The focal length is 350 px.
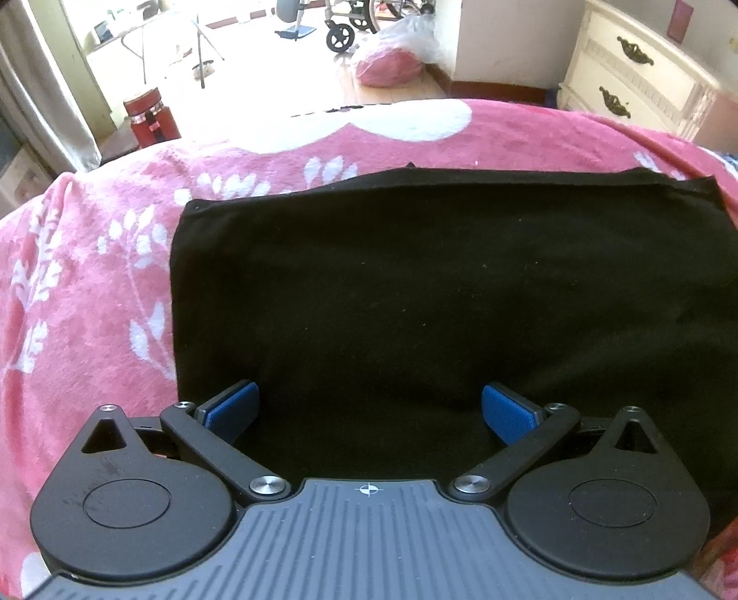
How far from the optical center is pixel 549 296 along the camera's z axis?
160 mm

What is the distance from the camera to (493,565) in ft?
0.133

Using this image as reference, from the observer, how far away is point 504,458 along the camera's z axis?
7.0 centimetres

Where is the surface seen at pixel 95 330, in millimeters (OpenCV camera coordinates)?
(-164, 16, 158)

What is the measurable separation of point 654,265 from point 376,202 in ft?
0.595

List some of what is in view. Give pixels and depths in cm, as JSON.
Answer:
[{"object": "red canister", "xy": [150, 115], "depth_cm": 42.3}, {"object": "black folded cloth garment", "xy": [415, 295], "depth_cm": 16.0}]

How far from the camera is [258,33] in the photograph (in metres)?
1.652

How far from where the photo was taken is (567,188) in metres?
0.190

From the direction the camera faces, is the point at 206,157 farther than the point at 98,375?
Yes

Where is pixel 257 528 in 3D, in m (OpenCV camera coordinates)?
(-0.020, 0.039, 0.049)

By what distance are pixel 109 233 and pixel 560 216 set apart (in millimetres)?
301

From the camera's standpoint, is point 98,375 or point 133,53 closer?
point 98,375

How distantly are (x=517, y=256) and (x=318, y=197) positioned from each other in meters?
0.109

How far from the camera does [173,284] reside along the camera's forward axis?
153mm

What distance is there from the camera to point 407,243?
171 millimetres

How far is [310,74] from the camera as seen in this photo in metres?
1.262

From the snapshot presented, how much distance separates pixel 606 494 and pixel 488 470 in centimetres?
2.7

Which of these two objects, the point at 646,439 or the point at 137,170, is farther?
the point at 137,170
